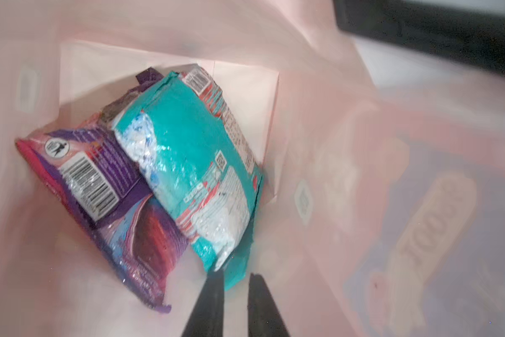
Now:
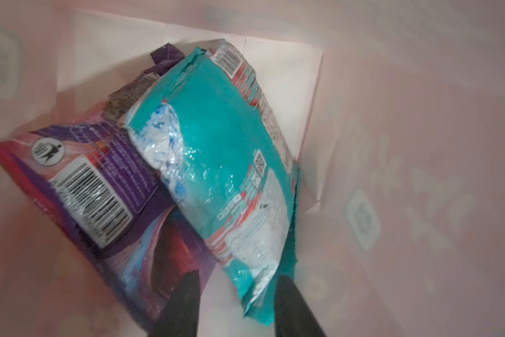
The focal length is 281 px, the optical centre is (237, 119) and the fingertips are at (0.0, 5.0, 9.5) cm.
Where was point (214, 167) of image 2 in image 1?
[181, 161]
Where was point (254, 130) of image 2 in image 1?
[217, 135]
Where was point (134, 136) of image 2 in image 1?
[119, 136]
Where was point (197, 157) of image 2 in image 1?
[167, 153]
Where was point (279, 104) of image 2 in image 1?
[243, 116]
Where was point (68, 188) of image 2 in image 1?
[72, 175]
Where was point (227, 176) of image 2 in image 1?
[191, 168]
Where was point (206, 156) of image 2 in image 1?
[174, 153]
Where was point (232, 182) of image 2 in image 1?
[195, 174]
